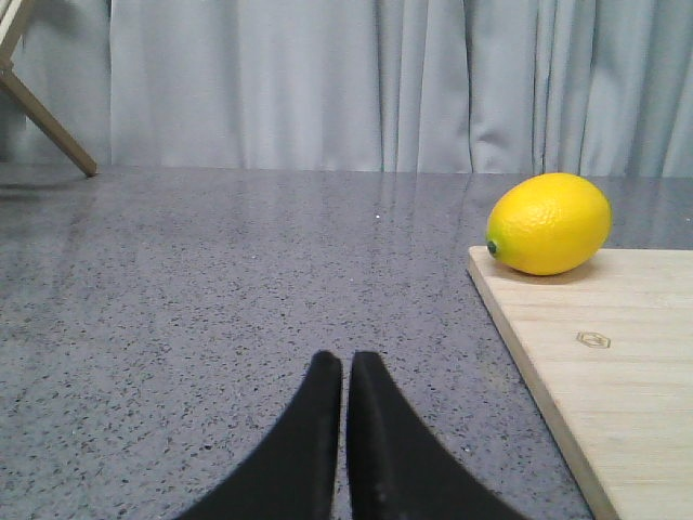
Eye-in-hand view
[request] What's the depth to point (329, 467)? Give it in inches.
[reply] 2.9 inches or so.
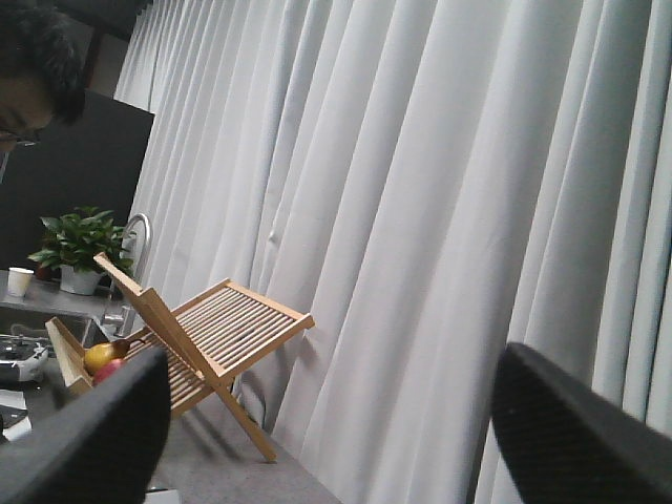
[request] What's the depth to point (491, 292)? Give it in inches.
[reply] 28.2 inches or so.
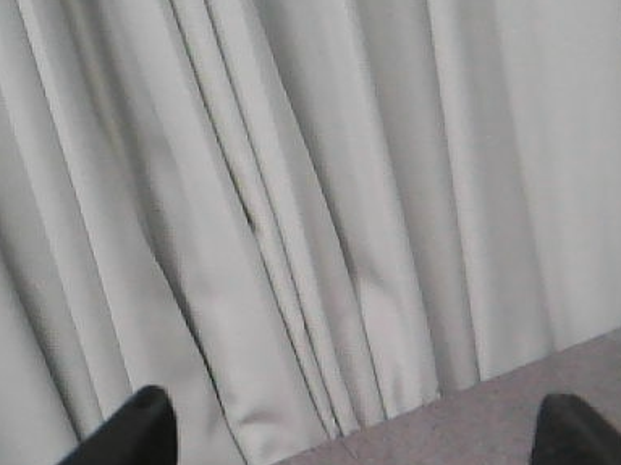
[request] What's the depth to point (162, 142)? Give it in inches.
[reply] 26.3 inches or so.
